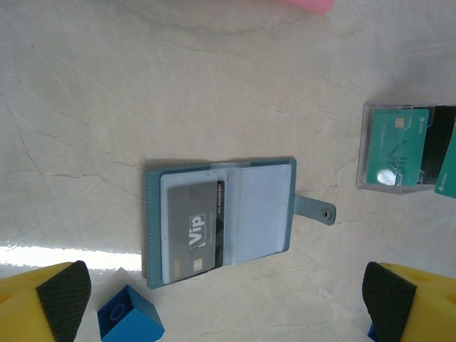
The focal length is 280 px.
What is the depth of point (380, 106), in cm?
32.4
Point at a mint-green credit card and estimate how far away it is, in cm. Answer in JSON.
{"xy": [397, 132], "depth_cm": 32.0}
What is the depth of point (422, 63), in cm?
36.7
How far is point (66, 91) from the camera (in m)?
0.18
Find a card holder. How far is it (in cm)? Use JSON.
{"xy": [260, 208], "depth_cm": 27.2}
